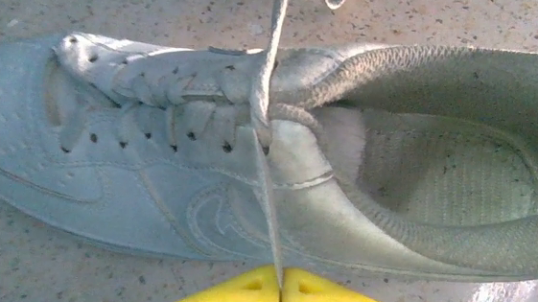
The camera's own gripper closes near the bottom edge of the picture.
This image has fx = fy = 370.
Question: Determine the left-right offset of the shoe at (412, 155) from the fingertips. Roughly is fine. Answer in a sentence.
Answer: It's 5 cm to the right.

Question: Depth to the shoe at (412, 155), please. Roughly is fine. Tell me briefly.
Answer: Close to 14 cm.

